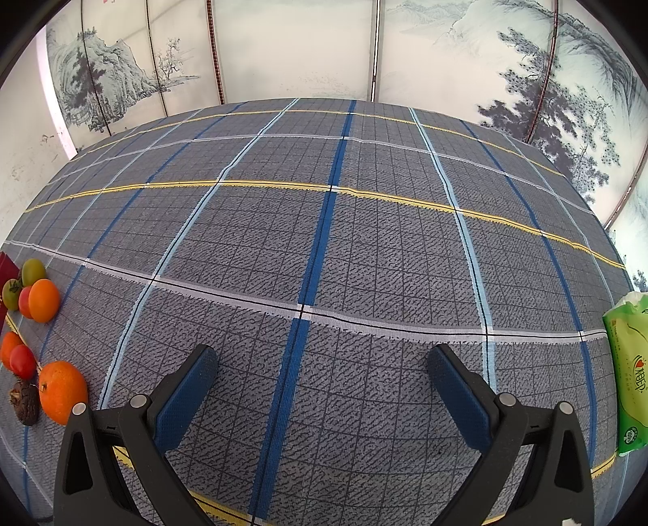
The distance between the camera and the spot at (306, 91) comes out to 60.8 cm.
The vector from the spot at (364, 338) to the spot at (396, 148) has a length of 22.2 cm.
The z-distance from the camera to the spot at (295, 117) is 30.4 cm.
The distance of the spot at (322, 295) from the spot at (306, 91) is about 74.5 cm.
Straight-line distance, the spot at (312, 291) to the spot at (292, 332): 2.6 cm.
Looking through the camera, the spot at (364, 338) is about 11.9 cm away.
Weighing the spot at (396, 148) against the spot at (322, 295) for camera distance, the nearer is the spot at (322, 295).
